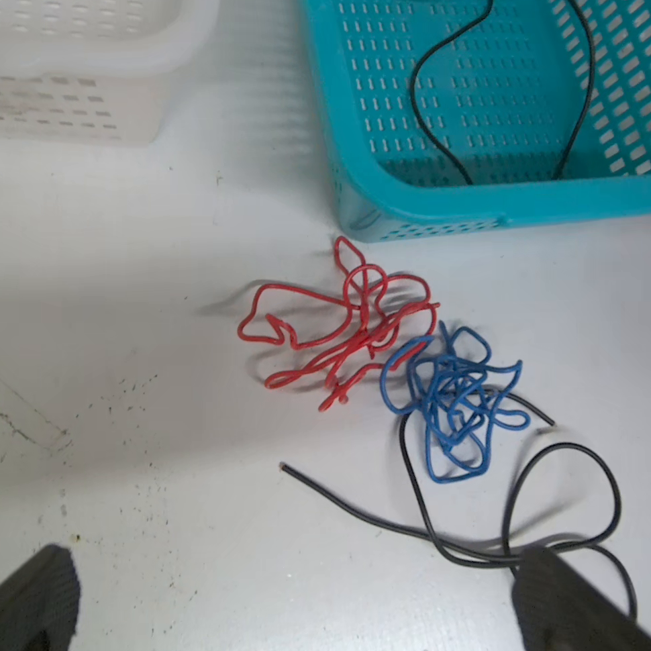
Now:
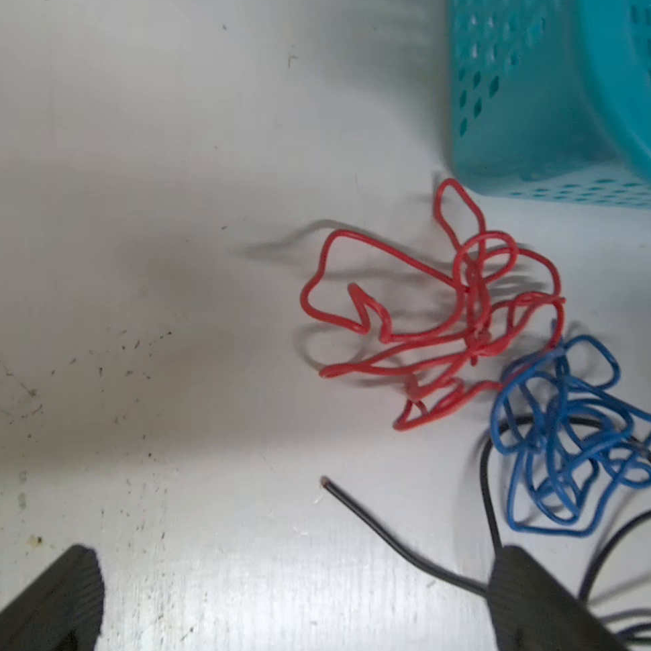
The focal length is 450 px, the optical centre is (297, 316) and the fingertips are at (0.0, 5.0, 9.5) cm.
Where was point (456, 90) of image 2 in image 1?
[331, 178]
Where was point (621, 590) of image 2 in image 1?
[533, 519]
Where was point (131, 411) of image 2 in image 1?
[135, 435]
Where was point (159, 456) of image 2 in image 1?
[157, 464]
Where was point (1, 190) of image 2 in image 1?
[33, 301]
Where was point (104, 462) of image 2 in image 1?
[118, 474]
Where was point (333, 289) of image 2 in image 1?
[261, 323]
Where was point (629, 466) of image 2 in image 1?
[508, 415]
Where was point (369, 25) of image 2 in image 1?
[269, 146]
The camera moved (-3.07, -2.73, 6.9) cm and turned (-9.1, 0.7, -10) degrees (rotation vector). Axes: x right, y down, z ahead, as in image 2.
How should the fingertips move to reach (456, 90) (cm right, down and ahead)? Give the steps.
In image 1: (331, 178)
Lens distortion: small
Without the rotation = (331, 178) rotated by (9.1, -0.7, 10) degrees = (359, 104)
Parallax in x = 359 − 456 = -97 px
Pixels from centre = 359 − 297 = 62 px
Depth = (focal length × move right − pixels from centre × move ahead) ÷ parallax = (450 × (-3.07) − 62 × 6.9) ÷ (-97) = (-1381.5 − 427.8) ÷ (-97) = -1809.3 ÷ (-97) = 18.7 cm
Right of the camera ≈ 6.6 cm
Down from the camera ≈ -8.8 cm
Offset = (right, down, depth) − fingertips = (6.6, -8.8, 18.7) − (0.0, 5.0, 9.5) = (6.6, -13.8, 9.2) cm
Between the fingers? no
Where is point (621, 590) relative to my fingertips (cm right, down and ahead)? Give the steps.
In image 1: (533, 519)
Lens distortion: small
Without the rotation = (533, 519) rotated by (9.1, -0.7, 10) degrees = (482, 472)
Parallax in x = 482 − 621 = -139 px
Pixels from centre = 482 − 297 = 185 px
Depth = (focal length × move right − pixels from centre × move ahead) ÷ parallax = (450 × (-3.07) − 185 × 6.9) ÷ (-139) = (-1381.5 − 1276.5) ÷ (-139) = -2658 ÷ (-139) = 19.1 cm
Right of the camera ≈ 13.8 cm
Down from the camera ≈ 11.0 cm
Offset = (right, down, depth) − fingertips = (13.8, 11.0, 19.1) − (0.0, 5.0, 9.5) = (13.8, 6.0, 9.6) cm
Between the fingers? no
